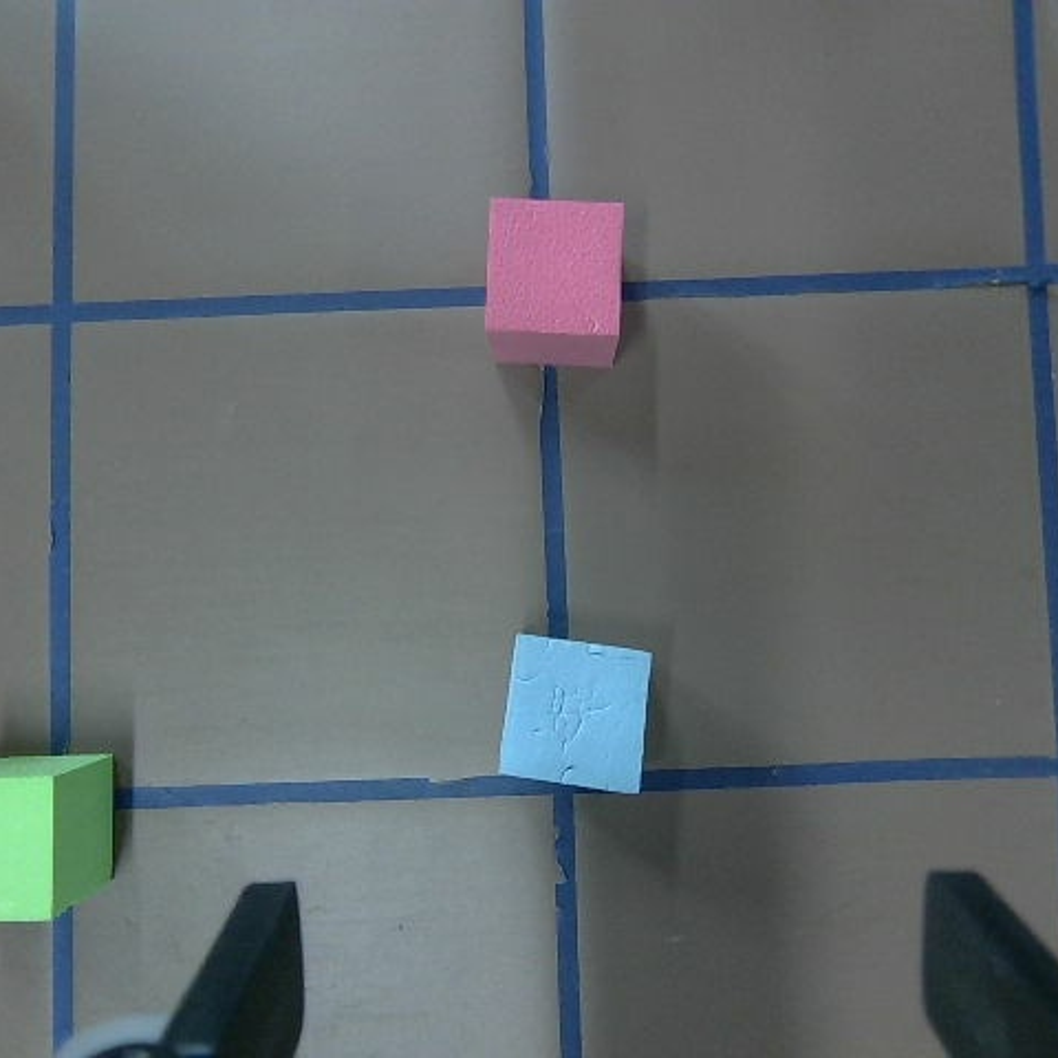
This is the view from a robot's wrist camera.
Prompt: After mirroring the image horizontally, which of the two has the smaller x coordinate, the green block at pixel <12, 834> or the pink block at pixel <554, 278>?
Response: The pink block

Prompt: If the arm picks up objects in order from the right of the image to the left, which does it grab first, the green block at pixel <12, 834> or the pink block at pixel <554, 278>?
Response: The pink block

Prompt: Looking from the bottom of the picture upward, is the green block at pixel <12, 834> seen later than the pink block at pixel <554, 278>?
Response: No

